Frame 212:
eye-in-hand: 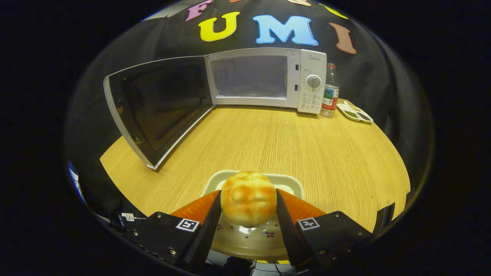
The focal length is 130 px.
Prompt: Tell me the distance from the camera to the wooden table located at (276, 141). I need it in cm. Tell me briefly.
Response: Around 28.8 cm.

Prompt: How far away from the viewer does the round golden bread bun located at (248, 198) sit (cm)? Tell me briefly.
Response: Somewhere near 11.2 cm.

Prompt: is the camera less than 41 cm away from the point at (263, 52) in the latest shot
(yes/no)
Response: yes

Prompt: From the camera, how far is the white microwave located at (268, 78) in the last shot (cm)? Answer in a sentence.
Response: It's roughly 32.9 cm from the lens.

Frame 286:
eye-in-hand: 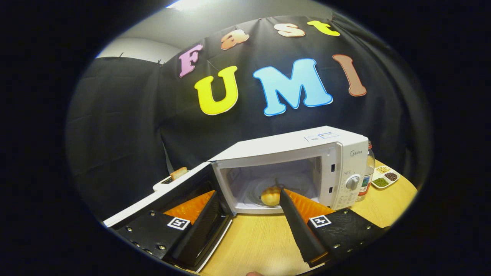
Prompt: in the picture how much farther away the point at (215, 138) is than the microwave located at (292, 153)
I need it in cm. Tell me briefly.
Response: Roughly 49.0 cm farther from the camera.

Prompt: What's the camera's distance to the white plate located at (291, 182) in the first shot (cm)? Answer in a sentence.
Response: It's about 18.2 cm away.

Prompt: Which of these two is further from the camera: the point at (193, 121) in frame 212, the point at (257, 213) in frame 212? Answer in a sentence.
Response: The point at (193, 121) in frame 212 is deeper.

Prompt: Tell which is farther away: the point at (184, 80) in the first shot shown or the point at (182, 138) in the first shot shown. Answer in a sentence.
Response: The point at (182, 138) in the first shot shown is the more distant one.

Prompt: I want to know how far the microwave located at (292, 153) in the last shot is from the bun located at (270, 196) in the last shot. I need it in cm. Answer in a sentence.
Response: I'd say 16.7 cm.

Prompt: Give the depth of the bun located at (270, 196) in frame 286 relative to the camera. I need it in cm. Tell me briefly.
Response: 31.0 cm, roughly.

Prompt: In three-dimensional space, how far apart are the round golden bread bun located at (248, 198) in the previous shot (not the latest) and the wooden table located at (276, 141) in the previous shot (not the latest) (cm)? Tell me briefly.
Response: About 19.8 cm.

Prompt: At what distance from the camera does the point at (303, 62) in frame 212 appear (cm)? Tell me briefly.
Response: About 24.6 cm from the camera.

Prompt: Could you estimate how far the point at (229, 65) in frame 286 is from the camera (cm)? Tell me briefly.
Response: 61.9 cm.

